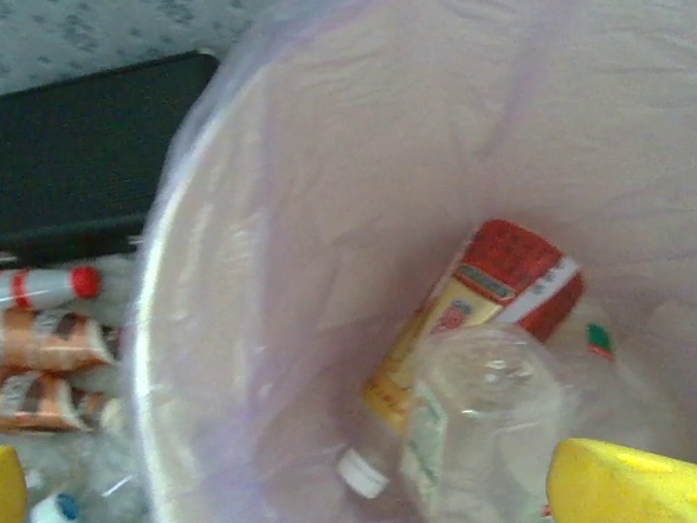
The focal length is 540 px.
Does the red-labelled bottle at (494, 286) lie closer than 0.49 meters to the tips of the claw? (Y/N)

Y

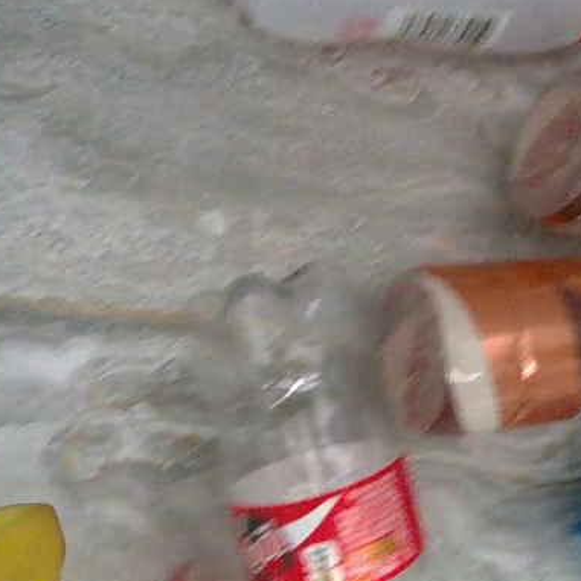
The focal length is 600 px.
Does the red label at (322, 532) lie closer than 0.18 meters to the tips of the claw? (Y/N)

Y

